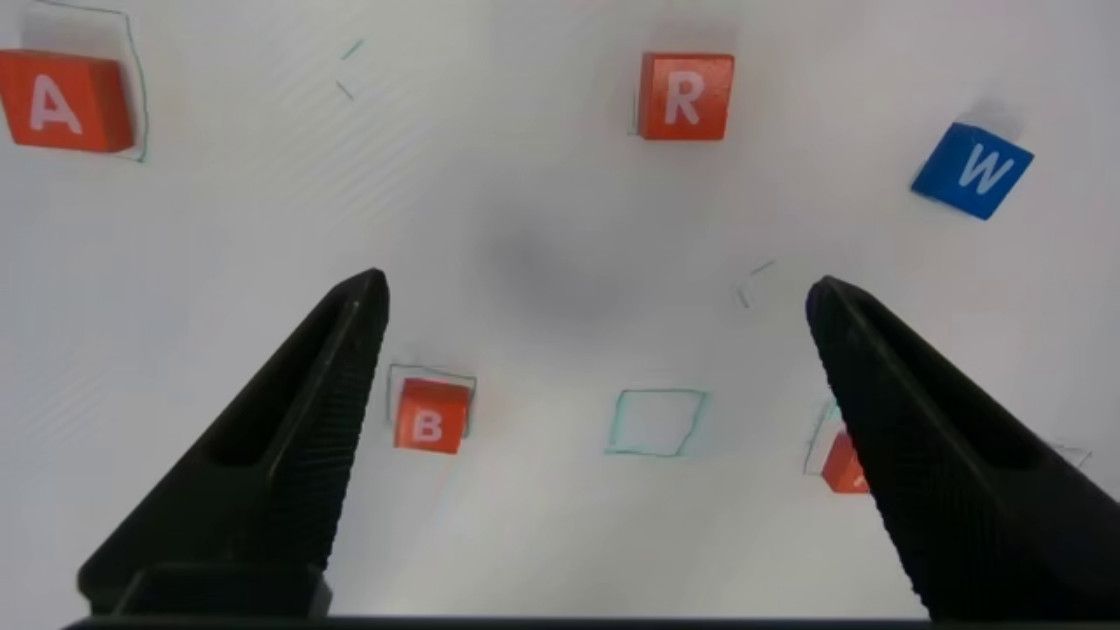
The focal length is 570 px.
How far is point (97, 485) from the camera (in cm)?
27.2
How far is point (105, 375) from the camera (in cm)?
24.6
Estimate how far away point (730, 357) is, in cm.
26.8
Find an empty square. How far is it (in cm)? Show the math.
Location: (658, 422)
Edges: (613, 422), (697, 422)
Size in the image = 697 - 613 = 84 px
Physical size ≈ 4.3 cm
Depth = focal length × physical size / size in the image = 570 × 4.3 / 84 = 29.2 cm
